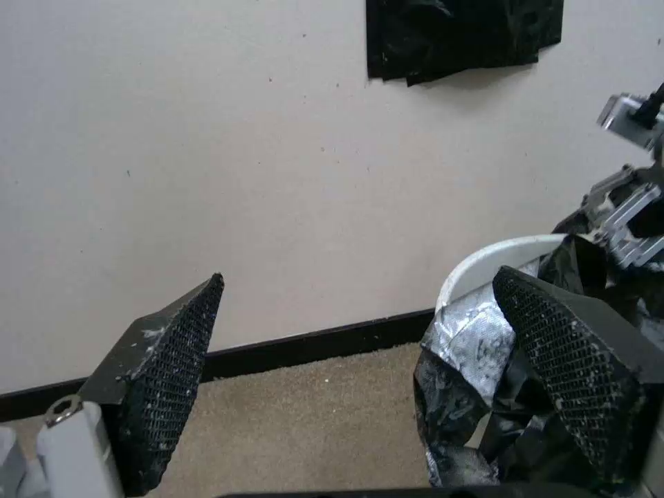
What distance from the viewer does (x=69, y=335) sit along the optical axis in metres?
0.666

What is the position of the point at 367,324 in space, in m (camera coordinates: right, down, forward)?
(0.072, 0.108, 0.691)

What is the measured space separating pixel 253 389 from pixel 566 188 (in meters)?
0.671

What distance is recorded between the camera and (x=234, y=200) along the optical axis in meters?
0.595

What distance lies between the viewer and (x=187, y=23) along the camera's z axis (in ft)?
1.657

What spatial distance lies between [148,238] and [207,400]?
0.269m

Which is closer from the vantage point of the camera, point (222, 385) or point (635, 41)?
point (635, 41)

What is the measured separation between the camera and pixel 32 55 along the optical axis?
0.506 meters

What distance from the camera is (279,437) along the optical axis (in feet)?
1.958

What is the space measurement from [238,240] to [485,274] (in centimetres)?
42.0

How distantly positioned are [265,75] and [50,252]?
467mm

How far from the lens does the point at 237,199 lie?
1.951 feet

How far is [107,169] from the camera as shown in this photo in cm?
56.6

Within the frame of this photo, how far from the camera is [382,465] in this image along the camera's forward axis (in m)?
0.529

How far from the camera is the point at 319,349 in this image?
70.6cm

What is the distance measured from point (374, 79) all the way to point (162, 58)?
33.4 centimetres

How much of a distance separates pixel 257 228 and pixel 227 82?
0.626 feet

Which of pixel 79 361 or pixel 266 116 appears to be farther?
pixel 79 361

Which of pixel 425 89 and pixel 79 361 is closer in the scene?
pixel 425 89

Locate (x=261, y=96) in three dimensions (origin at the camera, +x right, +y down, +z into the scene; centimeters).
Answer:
(-11.5, -19.1, 54.3)

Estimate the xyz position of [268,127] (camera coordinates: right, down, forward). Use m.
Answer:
(-0.106, -0.157, 0.558)
